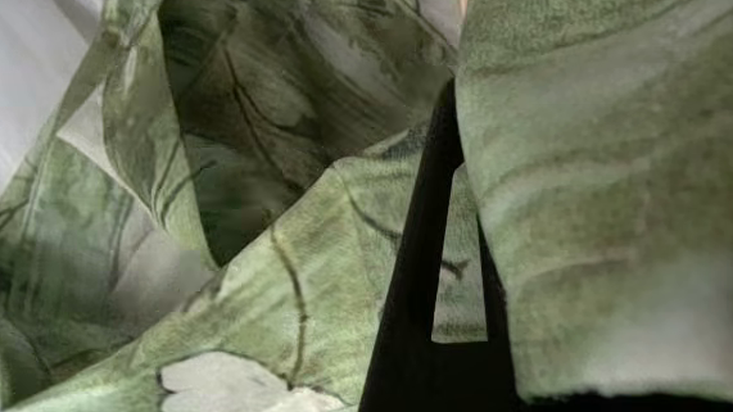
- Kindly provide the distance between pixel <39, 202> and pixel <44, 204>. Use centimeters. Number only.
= 0.2
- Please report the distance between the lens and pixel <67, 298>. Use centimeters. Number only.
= 28.6
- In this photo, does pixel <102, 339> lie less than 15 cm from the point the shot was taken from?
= no
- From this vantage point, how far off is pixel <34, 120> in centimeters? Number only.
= 31.1
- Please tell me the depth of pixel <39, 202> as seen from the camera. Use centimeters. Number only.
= 28.5
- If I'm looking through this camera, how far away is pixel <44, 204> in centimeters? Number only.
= 28.5
